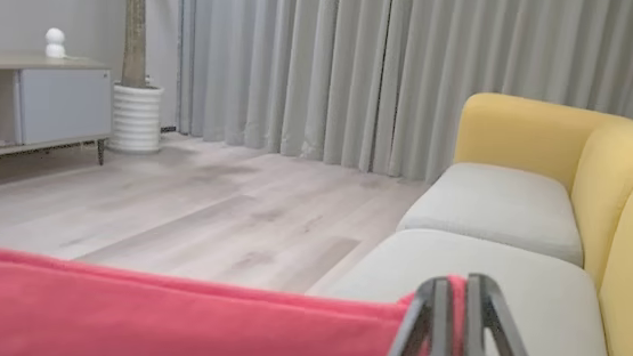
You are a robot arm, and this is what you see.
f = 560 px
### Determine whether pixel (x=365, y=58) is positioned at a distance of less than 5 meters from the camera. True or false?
true

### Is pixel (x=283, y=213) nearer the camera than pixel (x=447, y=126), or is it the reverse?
pixel (x=283, y=213)

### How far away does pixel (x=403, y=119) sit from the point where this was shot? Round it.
about 3.6 meters

